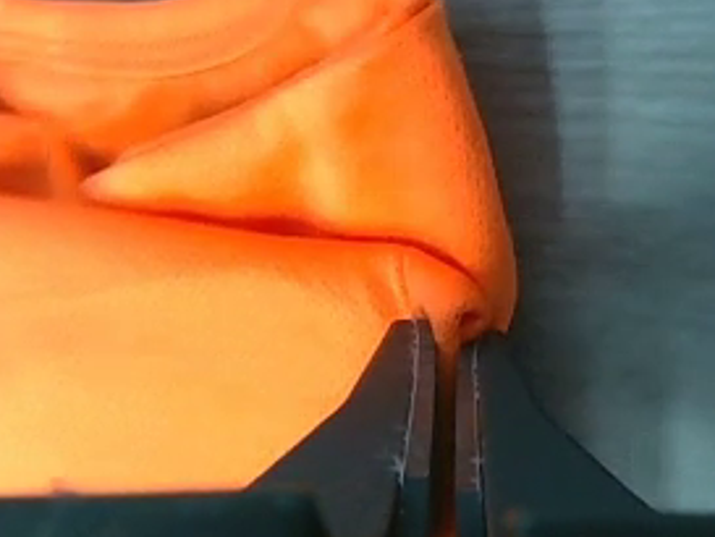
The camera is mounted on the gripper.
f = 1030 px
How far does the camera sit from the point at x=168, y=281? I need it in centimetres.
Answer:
approximately 18.5 centimetres
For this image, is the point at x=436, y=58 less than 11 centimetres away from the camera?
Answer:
no
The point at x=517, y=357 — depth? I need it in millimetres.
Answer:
approximately 159 millimetres
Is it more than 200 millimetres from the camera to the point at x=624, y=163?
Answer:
no
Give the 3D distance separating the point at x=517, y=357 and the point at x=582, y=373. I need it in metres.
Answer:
approximately 0.011 metres
